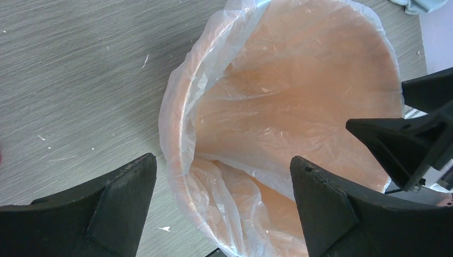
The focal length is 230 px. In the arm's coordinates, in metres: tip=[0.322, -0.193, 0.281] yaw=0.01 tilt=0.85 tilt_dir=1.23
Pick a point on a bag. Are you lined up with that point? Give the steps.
Bag: at (287, 70)
Where the gripper would land if it went straight down: (168, 127)
Error right in the picture ≈ 0.151 m
Error up in the picture ≈ 0.085 m
Picture right, in the arm's axes = (cos(yaw), sin(yaw)) = (cos(0.01), sin(0.01)) = (1.000, 0.010)
Picture up, in the arm's axes = (-sin(yaw), cos(yaw)) = (-0.010, 1.000)
Move = error right × picture right + error up × picture up = 0.151 × (1.000, 0.010) + 0.085 × (-0.010, 1.000) = (0.150, 0.087) m
Goal = tip + move = (0.322, -0.193) + (0.150, 0.087) = (0.472, -0.106) m
Length of the move = √(0.150² + 0.087²) = 0.173 m
Lined up (within 0.02 m)? 0.173 ≥ 0.02, so no
